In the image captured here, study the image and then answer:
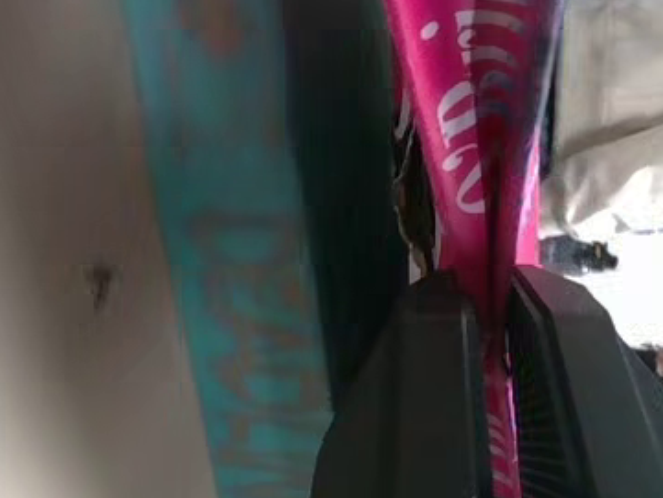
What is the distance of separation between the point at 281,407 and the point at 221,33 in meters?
0.07

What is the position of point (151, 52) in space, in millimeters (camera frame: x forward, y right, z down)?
(121, -29, -32)

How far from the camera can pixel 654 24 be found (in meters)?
0.76

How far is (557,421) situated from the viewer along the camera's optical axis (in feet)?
0.21

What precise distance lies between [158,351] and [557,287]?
0.09 metres

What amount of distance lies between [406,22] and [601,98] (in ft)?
2.55

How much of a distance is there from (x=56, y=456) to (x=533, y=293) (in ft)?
0.29

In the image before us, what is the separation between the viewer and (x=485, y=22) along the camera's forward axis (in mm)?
79

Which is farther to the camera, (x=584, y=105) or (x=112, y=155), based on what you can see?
(x=584, y=105)

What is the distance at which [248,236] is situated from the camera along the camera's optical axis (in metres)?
0.13

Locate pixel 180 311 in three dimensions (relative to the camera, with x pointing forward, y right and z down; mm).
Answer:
(147, -29, 12)

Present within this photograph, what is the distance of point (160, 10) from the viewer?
0.12m

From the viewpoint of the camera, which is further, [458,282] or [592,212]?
[592,212]

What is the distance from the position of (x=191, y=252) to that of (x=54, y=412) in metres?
0.04

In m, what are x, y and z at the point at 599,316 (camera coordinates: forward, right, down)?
(0.075, 0.029, 0.007)

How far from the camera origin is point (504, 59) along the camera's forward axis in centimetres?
8.0

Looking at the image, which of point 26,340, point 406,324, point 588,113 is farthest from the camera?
point 588,113

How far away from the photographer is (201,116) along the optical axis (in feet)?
0.41

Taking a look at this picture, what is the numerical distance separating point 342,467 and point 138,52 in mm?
84

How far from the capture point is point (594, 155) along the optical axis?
0.78 metres

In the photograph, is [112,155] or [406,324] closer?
[406,324]

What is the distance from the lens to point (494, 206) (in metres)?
0.09

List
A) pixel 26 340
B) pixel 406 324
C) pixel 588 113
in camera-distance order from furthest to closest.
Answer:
1. pixel 588 113
2. pixel 26 340
3. pixel 406 324
